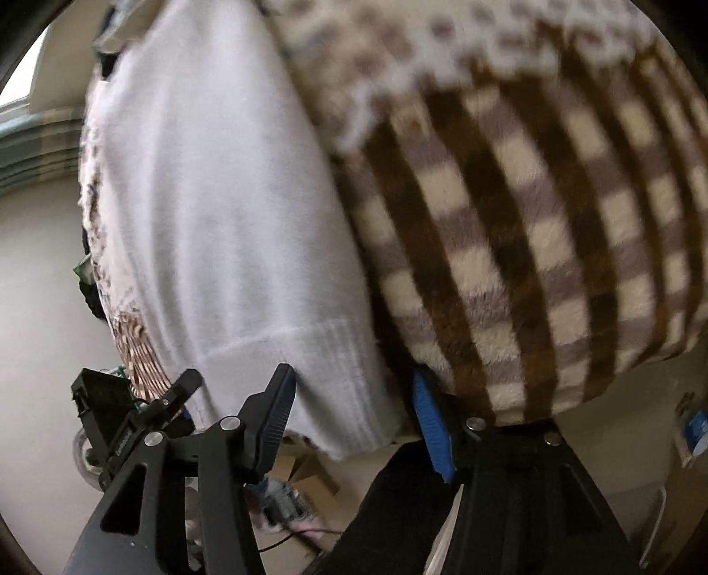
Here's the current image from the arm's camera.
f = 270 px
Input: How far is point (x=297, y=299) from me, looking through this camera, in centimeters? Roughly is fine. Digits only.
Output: 11
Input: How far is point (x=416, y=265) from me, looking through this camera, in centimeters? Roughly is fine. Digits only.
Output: 11
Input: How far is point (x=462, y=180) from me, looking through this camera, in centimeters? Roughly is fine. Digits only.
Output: 9
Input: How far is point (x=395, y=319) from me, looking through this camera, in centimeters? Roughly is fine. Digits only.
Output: 12
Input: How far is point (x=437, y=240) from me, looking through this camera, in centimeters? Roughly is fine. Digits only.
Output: 10
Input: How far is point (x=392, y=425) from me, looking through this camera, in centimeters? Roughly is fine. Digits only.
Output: 13
